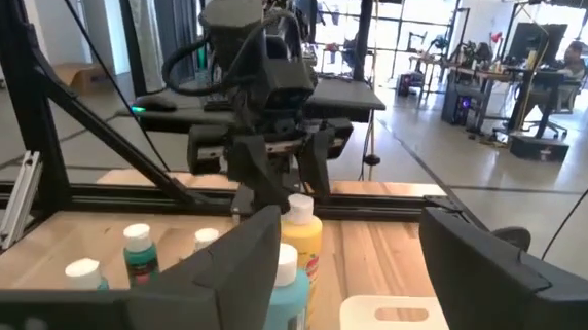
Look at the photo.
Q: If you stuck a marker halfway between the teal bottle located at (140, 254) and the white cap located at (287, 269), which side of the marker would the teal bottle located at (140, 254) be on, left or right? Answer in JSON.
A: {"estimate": "left"}
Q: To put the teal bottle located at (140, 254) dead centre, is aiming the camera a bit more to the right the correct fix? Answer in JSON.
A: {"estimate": "no"}
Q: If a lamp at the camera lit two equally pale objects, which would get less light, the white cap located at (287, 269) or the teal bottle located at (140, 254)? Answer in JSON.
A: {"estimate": "the teal bottle"}
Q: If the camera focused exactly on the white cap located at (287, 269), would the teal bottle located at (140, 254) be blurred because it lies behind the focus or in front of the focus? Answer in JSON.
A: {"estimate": "behind the focus"}
